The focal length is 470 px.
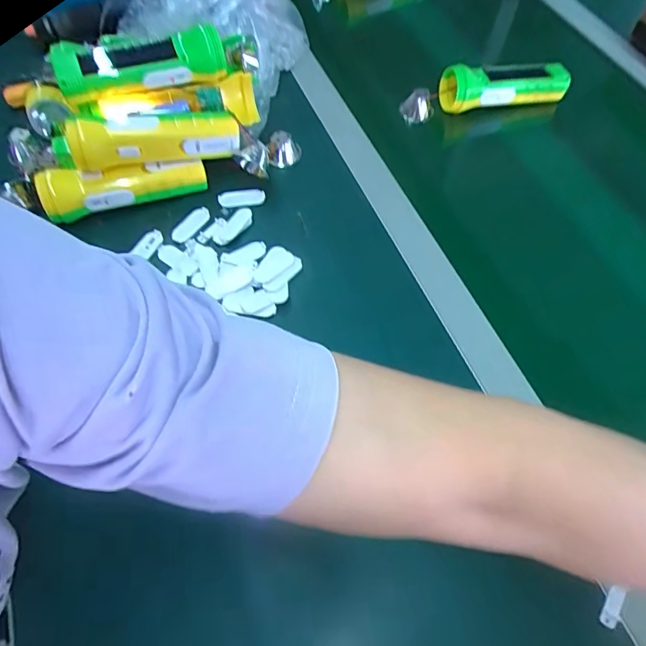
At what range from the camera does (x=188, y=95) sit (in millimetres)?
486

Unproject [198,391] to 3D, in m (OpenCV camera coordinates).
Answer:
(-0.042, 0.023, 0.155)

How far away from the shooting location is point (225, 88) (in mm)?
502

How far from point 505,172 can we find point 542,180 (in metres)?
0.100

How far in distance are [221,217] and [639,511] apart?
0.439 m

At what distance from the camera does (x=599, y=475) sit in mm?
182

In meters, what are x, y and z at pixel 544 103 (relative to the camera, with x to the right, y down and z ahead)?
(0.303, -0.300, 0.638)

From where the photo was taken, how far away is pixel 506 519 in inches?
7.74

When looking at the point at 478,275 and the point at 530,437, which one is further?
the point at 478,275

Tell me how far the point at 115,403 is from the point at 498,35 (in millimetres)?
1108

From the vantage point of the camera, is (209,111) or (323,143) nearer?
(209,111)

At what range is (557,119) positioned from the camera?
3.549 ft

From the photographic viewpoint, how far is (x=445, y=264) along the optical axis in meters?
0.965

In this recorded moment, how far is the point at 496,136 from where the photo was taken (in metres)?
1.175

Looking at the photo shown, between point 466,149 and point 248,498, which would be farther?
point 466,149

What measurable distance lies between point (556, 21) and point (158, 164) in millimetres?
856

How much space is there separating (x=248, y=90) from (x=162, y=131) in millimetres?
112

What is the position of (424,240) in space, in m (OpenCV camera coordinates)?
(0.203, -0.164, 0.930)

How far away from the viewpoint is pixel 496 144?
3.963 ft

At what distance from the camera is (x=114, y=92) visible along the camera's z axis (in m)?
0.471

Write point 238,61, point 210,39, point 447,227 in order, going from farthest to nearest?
point 447,227 → point 238,61 → point 210,39

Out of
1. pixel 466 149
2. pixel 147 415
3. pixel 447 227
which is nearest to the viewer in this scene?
pixel 147 415

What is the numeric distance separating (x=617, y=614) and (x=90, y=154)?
0.591 meters
